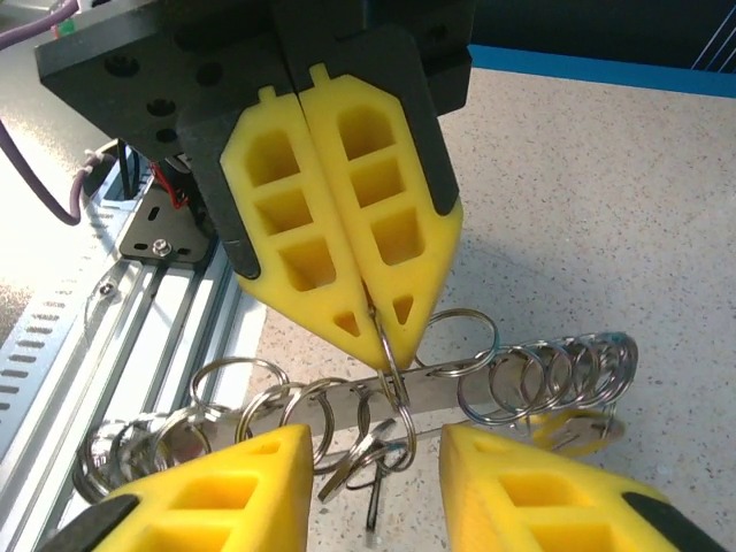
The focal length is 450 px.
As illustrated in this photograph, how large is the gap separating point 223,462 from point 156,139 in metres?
0.087

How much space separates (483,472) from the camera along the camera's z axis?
0.228 ft

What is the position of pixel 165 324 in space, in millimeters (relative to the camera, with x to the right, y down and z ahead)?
(-150, 32, 328)

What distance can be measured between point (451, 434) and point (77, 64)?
0.345 feet

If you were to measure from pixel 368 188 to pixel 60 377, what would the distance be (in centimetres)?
30.3

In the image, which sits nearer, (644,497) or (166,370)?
(644,497)

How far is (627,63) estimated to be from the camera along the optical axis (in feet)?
1.945

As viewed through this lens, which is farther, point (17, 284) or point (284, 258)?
point (17, 284)

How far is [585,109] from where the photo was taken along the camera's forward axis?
517 millimetres

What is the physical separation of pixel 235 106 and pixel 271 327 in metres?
0.255

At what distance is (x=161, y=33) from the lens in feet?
0.298

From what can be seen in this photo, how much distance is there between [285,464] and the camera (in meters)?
0.073

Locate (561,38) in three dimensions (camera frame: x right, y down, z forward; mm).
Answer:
(252, -318, 585)

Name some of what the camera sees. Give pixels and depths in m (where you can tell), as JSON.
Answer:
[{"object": "yellow tag", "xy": [572, 428]}, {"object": "desk", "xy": [598, 173], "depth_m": 0.456}, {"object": "keyring", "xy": [524, 374]}]

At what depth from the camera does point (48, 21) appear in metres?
0.299

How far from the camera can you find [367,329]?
9.7 cm

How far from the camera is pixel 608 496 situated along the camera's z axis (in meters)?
0.062

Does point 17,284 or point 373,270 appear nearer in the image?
point 373,270
